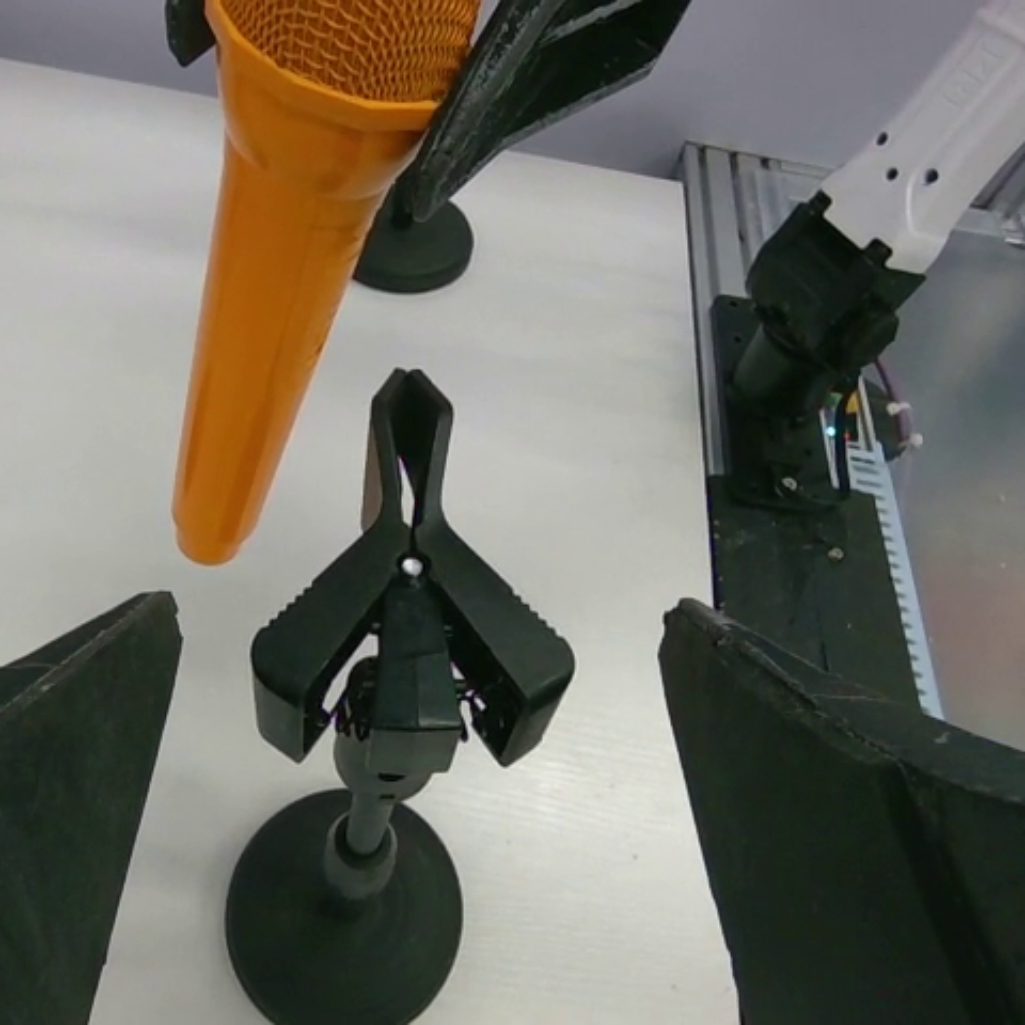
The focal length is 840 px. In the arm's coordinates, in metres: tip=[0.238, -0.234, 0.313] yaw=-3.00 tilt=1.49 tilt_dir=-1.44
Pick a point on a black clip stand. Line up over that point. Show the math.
Black clip stand: pixel (370, 959)
Where the gripper would land: (413, 621)
Error right in the picture ≈ -0.004 m
Error up in the picture ≈ -0.020 m
Picture right, in the arm's axes = (cos(yaw), sin(yaw)) = (cos(-3.00), sin(-3.00)) = (-0.990, -0.141)
Picture up, in the arm's axes = (-sin(yaw), cos(yaw)) = (0.141, -0.990)
Move = error right × picture right + error up × picture up = -0.004 × (-0.990, -0.141) + (-0.020) × (0.141, -0.990) = (0.001, 0.020) m
Goal = tip + move = (0.238, -0.234) + (0.001, 0.020) = (0.239, -0.214) m
Distance to move = √(0.001² + 0.020²) = 0.02002 m
Lined up before the move (within 0.02 m)? 0.02002 ≥ 0.02, so no
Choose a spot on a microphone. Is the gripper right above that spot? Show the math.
Microphone: pixel (334, 84)
Where the gripper would land: (413, 621)
Error right in the picture ≈ -0.017 m
Error up in the picture ≈ 0.068 m
Picture right, in the arm's axes = (cos(yaw), sin(yaw)) = (cos(-3.00), sin(-3.00)) = (-0.990, -0.141)
Picture up, in the arm's axes = (-sin(yaw), cos(yaw)) = (0.141, -0.990)
Move = error right × picture right + error up × picture up = -0.017 × (-0.990, -0.141) + 0.068 × (0.141, -0.990) = (0.026, -0.065) m
Goal = tip + move = (0.238, -0.234) + (0.026, -0.065) = (0.264, -0.299) m
Distance to move = √(0.026² + (-0.065)²) = 0.070 m
Lined up (within 0.02 m)? 0.070 ≥ 0.02, so no
